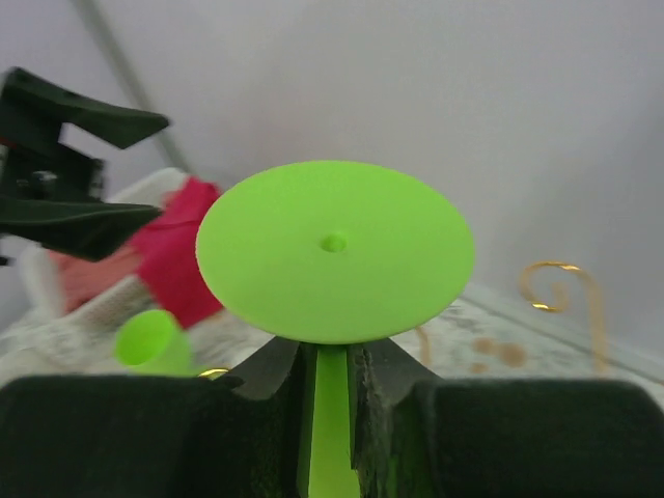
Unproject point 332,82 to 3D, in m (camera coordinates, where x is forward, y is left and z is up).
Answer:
(0.552, 0.004, 0.234)

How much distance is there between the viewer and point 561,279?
561 mm

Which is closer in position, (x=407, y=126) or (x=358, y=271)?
(x=358, y=271)

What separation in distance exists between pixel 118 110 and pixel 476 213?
0.448 meters

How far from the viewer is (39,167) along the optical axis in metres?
0.338

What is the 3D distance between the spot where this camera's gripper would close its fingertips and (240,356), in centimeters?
57.3

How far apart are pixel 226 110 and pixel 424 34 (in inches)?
17.26

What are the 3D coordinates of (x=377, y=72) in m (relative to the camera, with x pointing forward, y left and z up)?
(0.499, -0.051, 0.224)

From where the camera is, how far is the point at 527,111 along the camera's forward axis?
42.4 centimetres

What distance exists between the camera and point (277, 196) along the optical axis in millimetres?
123

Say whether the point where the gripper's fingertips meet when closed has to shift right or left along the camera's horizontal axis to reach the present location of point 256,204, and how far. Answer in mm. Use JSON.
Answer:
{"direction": "left", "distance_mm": 22}

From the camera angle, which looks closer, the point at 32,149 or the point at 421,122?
the point at 32,149

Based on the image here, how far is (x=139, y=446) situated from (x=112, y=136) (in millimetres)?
407

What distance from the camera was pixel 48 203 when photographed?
0.301 m

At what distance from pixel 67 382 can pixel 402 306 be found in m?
0.071

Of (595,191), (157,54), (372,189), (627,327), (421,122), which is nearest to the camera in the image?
(372,189)

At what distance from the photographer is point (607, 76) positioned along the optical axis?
36.0 centimetres

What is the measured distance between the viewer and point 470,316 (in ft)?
2.128

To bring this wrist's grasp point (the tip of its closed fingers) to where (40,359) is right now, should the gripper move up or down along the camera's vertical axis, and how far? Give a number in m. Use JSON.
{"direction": "down", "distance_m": 0.111}

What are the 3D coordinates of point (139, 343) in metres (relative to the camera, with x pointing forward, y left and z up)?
(0.557, 0.271, -0.125)

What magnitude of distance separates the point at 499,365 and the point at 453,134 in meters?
0.337

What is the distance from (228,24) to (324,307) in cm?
62.4

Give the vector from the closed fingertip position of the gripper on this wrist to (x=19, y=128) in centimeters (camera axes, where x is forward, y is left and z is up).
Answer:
(17.0, 25.1, 11.8)

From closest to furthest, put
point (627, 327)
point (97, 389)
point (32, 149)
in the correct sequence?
1. point (97, 389)
2. point (32, 149)
3. point (627, 327)

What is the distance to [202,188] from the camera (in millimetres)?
750

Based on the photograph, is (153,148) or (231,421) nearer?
(231,421)

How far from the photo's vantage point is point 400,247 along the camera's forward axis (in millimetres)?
109
